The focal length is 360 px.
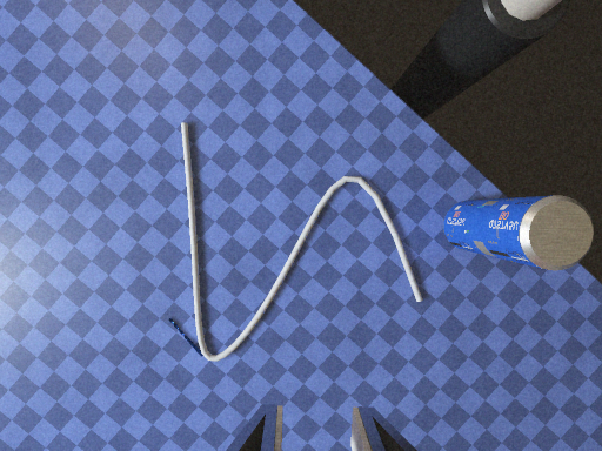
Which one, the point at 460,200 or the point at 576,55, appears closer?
the point at 460,200

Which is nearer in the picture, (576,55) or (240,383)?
(240,383)

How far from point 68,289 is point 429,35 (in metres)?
1.395

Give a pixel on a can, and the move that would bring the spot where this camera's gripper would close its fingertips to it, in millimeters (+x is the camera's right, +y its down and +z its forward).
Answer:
(522, 229), offset (150, -57, 141)

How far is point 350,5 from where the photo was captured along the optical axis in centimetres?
128.6

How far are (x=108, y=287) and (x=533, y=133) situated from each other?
4.872ft

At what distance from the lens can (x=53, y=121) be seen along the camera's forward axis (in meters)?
0.365

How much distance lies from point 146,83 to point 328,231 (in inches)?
9.54

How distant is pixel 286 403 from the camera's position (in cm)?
38.3

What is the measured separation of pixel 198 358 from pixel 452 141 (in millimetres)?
1239

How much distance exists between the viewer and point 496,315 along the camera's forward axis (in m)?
0.384

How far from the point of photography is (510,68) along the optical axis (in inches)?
51.57

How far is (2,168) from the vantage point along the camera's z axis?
0.365 metres

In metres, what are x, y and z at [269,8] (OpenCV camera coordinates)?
(-0.032, -0.223, 0.365)

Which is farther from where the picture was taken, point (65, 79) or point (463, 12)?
point (463, 12)

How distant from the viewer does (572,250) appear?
24.6cm

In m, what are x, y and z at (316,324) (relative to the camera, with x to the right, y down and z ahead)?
(0.017, 0.106, 0.380)

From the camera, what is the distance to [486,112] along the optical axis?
1315 millimetres
